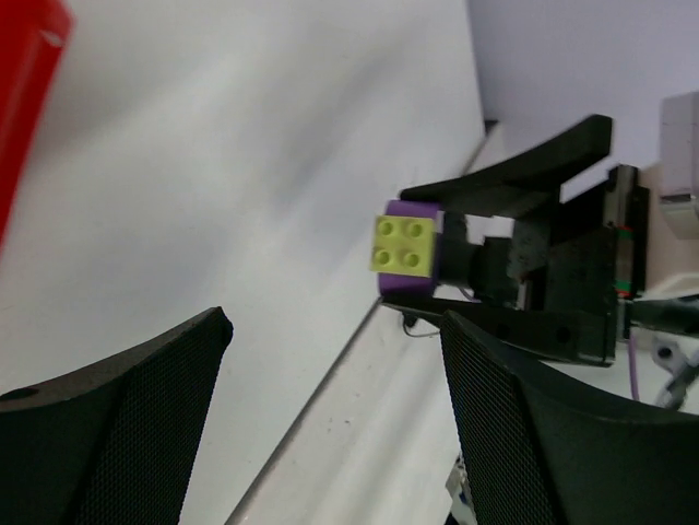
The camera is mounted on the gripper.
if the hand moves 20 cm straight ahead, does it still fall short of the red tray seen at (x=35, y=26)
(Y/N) N
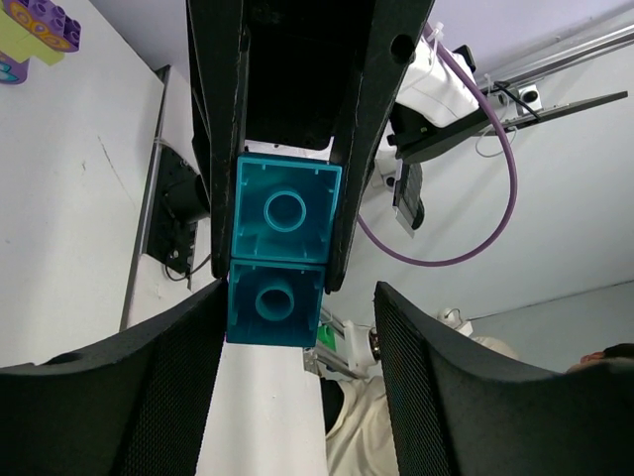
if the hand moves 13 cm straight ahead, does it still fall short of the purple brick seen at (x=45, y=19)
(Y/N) Y
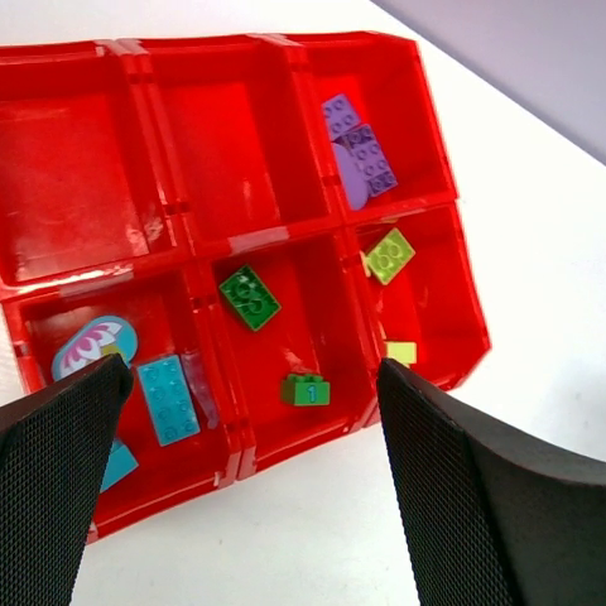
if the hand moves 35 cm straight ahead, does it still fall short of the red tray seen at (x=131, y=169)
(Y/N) N
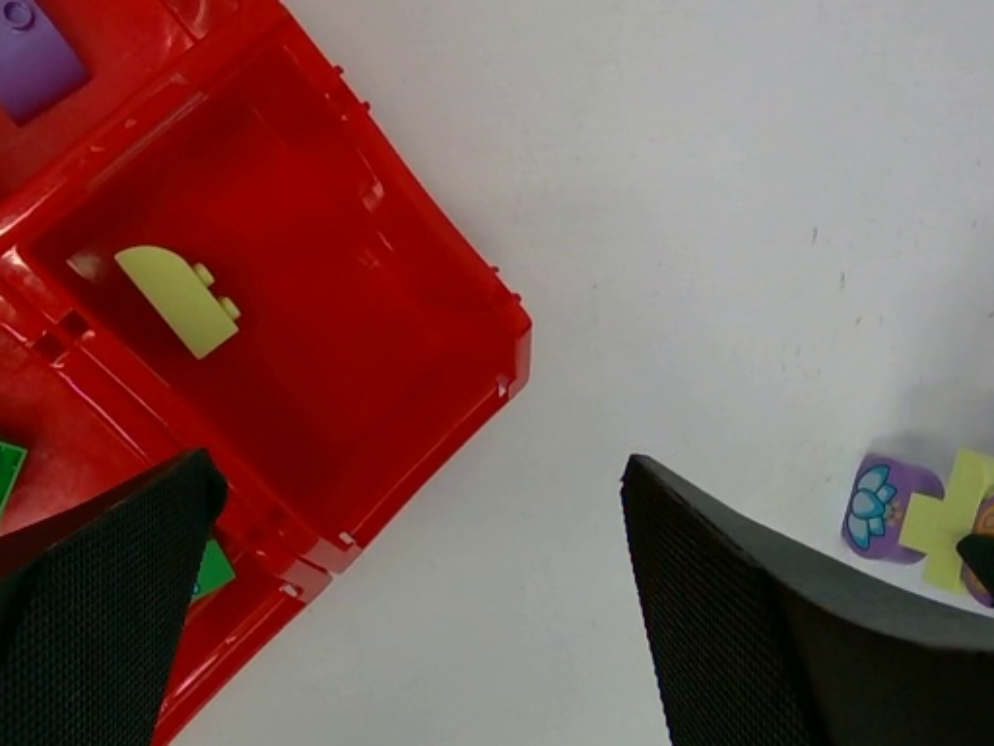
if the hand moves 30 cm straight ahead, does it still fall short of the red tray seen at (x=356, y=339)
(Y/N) N
